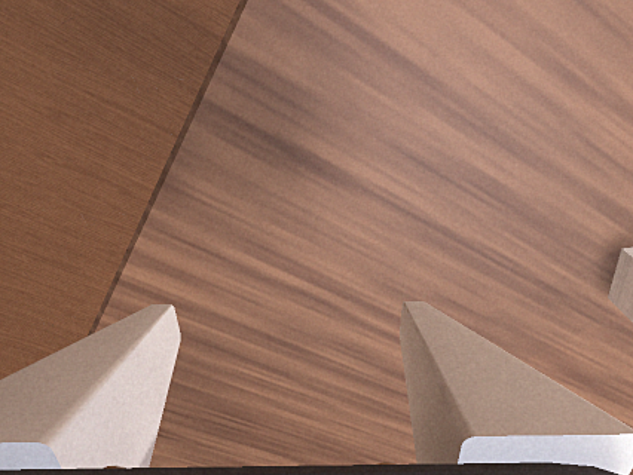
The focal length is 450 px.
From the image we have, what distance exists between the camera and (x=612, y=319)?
0.19m

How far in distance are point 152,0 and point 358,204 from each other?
3.250ft

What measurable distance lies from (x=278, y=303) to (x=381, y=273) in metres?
0.04

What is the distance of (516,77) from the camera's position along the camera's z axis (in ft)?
0.46

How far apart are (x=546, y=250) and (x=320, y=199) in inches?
3.56

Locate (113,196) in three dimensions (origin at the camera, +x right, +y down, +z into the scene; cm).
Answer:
(-50.9, -10.2, 116.0)

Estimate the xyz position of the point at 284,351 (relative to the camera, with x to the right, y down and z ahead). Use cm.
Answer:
(-1.3, 4.8, 19.1)

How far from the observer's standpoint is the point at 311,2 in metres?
0.13

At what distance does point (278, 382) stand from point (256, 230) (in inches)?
3.00

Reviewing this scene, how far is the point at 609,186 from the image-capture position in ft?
0.53

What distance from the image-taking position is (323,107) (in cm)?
14.3

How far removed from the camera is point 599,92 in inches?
5.68

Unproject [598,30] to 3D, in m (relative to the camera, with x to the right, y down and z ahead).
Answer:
(0.085, -0.062, 0.135)

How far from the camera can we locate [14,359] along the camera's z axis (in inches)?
55.19

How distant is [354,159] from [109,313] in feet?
0.36

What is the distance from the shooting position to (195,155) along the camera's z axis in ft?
0.49

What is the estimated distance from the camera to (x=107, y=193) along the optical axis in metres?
1.16

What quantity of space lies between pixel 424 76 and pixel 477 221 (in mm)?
57
